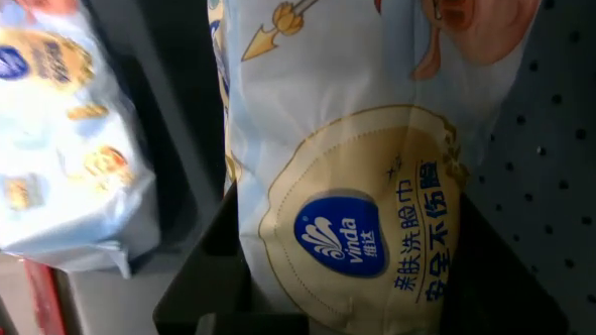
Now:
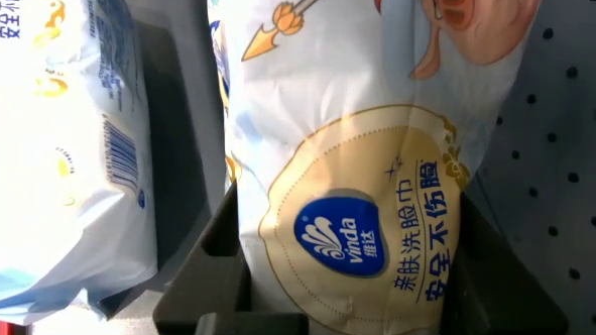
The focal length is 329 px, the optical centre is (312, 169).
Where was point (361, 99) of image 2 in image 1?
moved
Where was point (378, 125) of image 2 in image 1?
moved
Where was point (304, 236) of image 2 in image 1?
moved
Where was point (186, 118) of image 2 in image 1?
[161, 126]
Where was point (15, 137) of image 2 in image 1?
[81, 146]
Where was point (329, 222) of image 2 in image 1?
moved
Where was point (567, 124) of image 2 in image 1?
hidden
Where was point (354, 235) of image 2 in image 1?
moved
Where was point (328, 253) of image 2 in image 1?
moved
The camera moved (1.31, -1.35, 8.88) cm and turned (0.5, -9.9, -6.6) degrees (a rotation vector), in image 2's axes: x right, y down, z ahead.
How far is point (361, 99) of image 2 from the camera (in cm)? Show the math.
In image 1: it moved, so can't triangulate
Depth by eye ≈ 6.3 cm
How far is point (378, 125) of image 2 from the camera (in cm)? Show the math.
In image 1: it moved, so can't triangulate
Depth by eye ≈ 6.5 cm
